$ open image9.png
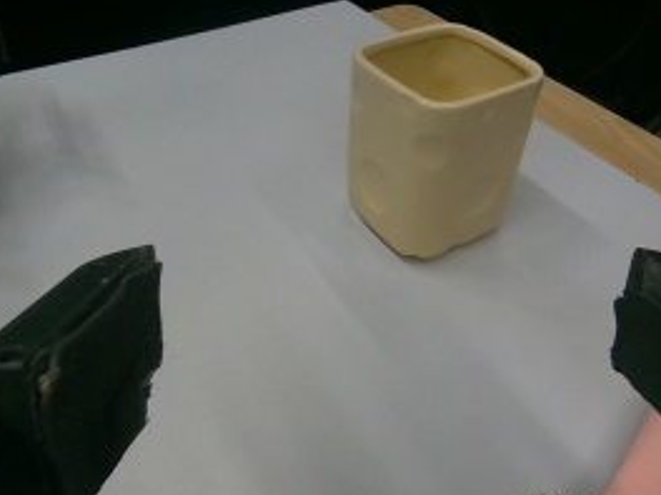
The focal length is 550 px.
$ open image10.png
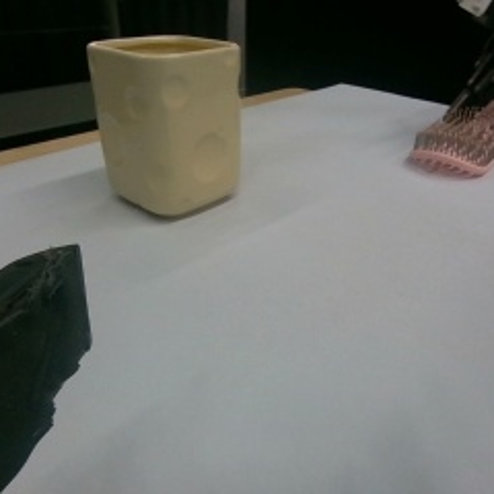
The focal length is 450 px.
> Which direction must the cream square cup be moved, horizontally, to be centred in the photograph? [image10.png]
Right
